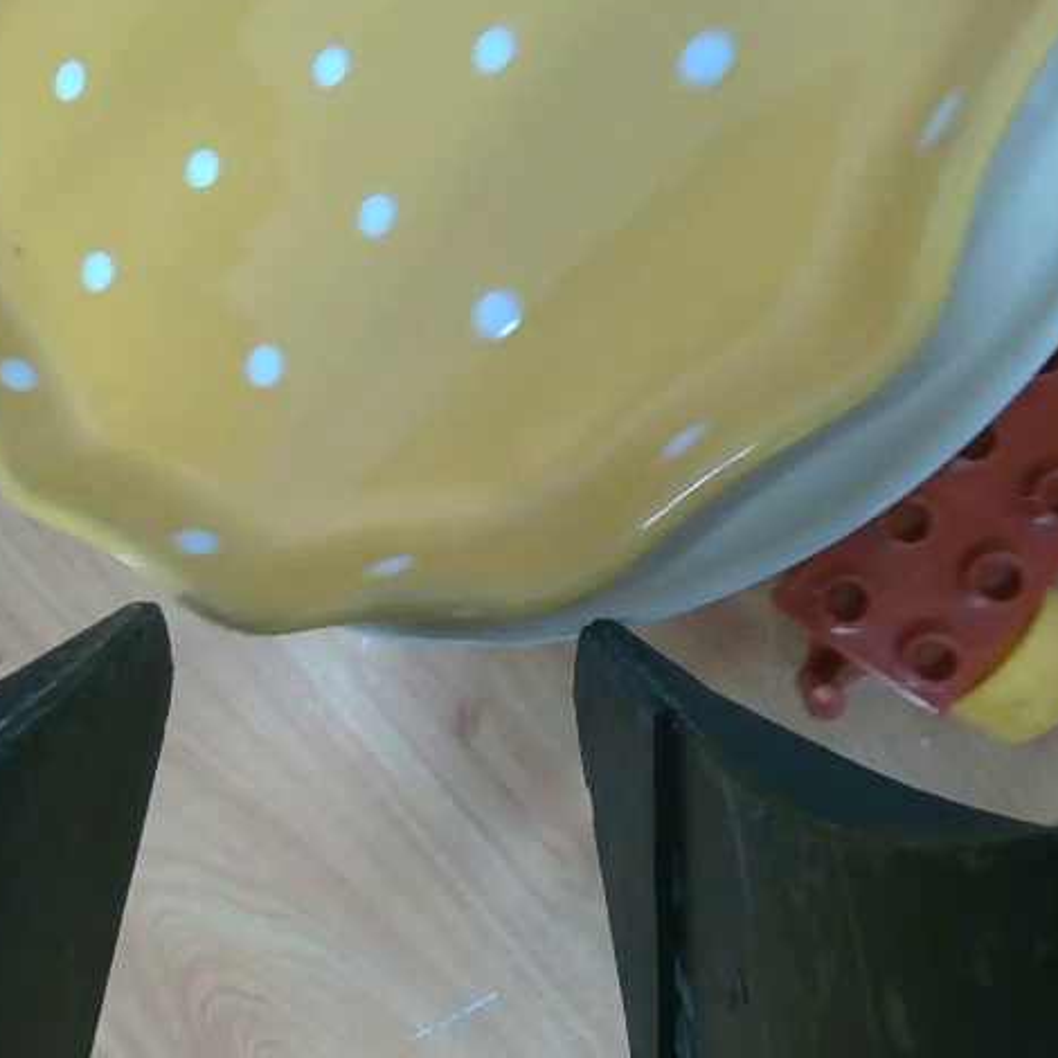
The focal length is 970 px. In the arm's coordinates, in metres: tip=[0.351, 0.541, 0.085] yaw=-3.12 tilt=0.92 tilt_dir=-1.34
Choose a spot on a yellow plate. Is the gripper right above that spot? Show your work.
Yellow plate: pixel (399, 264)
Spot straight below the gripper: (389, 621)
Gap right in the image ≈ 0.002 m
Gap up in the image ≈ 0.059 m
Image right, in the arm's axes = (cos(yaw), sin(yaw)) = (cos(-3.12), sin(-3.12)) = (-1.000, -0.022)
Image up, in the arm's axes = (-sin(yaw), cos(yaw)) = (0.022, -1.000)
Move = gap right × image right + gap up × image up = 0.002 × (-1.000, -0.022) + 0.059 × (0.022, -1.000) = (-0.001, -0.059) m
New position = tip + move = (0.351, 0.541) + (-0.001, -0.059) = (0.350, 0.482) m
Distance to move = √((-0.001)² + (-0.059)²) = 0.059 m
Lined up (within 0.02 m)? 0.059 ≥ 0.02, so no
